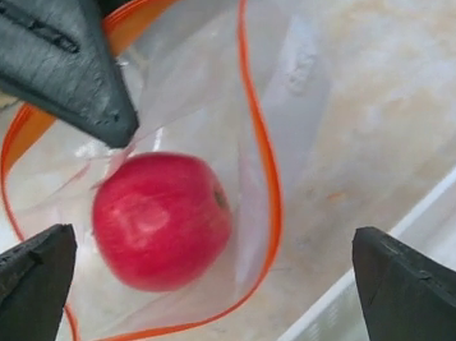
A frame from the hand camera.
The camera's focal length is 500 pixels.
Of the bag and the red apple, the more remote from the camera is the bag.
The width of the red apple is 0.075m.
In the real scene, the bag @ [236, 92] and the red apple @ [160, 212] are separated by 0.179m, point to point.
